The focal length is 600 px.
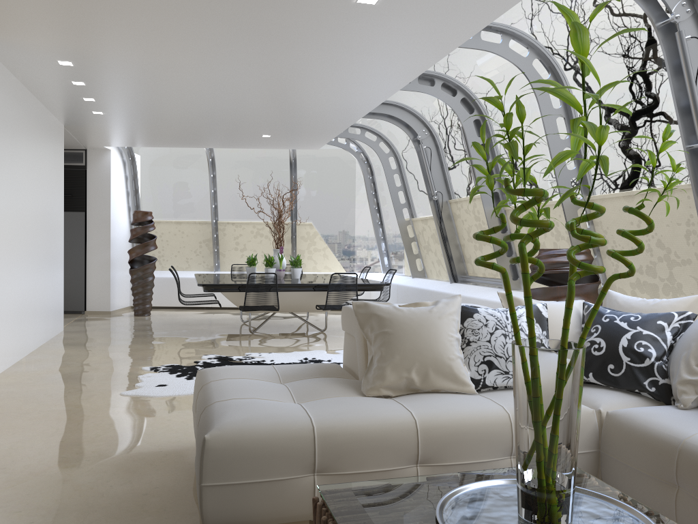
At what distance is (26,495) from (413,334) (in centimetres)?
203

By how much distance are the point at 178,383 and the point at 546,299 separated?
126 inches

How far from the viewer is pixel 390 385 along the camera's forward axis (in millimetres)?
3009

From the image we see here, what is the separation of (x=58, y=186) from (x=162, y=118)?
175 centimetres

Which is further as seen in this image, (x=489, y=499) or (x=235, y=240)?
(x=235, y=240)

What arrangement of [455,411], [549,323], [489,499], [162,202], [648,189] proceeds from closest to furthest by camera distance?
1. [648,189]
2. [489,499]
3. [455,411]
4. [549,323]
5. [162,202]

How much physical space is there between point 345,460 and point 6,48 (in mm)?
4812

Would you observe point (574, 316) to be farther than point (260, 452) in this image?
Yes

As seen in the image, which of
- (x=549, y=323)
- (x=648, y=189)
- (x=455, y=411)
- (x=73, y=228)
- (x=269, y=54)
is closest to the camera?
(x=648, y=189)

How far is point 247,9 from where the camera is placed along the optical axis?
14.2 feet

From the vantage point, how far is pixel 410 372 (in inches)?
118

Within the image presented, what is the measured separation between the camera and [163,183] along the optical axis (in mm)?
11695

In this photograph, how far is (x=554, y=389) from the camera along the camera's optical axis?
5.35 ft

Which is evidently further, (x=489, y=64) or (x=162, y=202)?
(x=162, y=202)

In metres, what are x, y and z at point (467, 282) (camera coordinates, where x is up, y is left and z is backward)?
(-0.29, -1.69, -8.63)

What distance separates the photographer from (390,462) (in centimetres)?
259

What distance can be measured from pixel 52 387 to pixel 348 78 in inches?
155

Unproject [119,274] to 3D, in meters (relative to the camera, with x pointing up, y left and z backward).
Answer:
(-0.23, 4.22, -11.12)

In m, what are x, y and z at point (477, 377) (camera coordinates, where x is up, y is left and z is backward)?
(-0.60, -0.66, -3.12)

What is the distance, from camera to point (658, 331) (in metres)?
3.13

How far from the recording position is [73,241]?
10.6m

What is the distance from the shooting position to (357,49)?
5.14 metres

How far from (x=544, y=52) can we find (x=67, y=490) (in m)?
5.14
